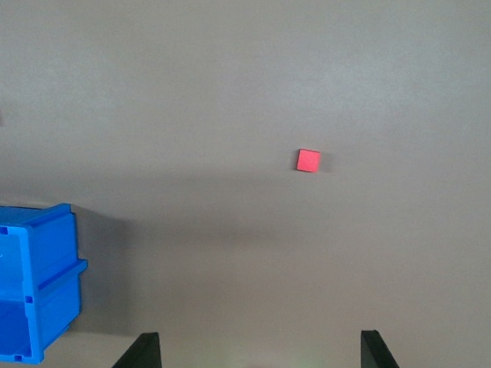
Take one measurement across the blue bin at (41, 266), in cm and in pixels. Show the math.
True size ≈ 26.0 cm
Opposite edges: (43, 209), (43, 357)
Apparent size = 357 − 209 = 148 px
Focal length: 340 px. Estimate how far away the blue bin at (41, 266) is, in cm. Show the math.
Depth = focal length × true size / apparent size = 340 × 26.0 / 148 = 59.7 cm
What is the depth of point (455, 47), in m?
0.567
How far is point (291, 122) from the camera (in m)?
0.611
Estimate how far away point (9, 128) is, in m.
0.636
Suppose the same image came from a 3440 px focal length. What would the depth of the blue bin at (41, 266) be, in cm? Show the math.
Depth = focal length × true size / apparent size = 3440 × 26.0 / 148 = 604.3 cm
